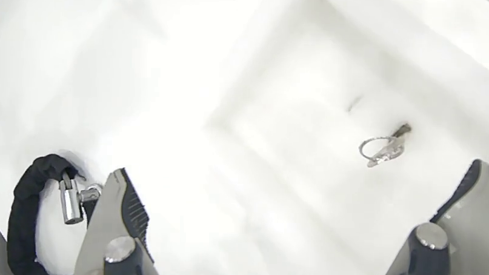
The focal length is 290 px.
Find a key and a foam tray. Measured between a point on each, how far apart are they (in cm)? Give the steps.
Key: at (383, 146), depth: about 19.3 cm
Foam tray: at (466, 83), depth: about 16.2 cm
Offset in the image plane: about 5.3 cm
Depth offset = 19.3 - 16.2 = 3.1 cm
Straight-line distance = sqrt(offset in the image plane^2 + depth offset^2) = sqrt(5.3^2 + 3.1^2) = 6.1 cm
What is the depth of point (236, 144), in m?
0.24
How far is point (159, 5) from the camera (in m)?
0.27
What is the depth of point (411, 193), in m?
0.19
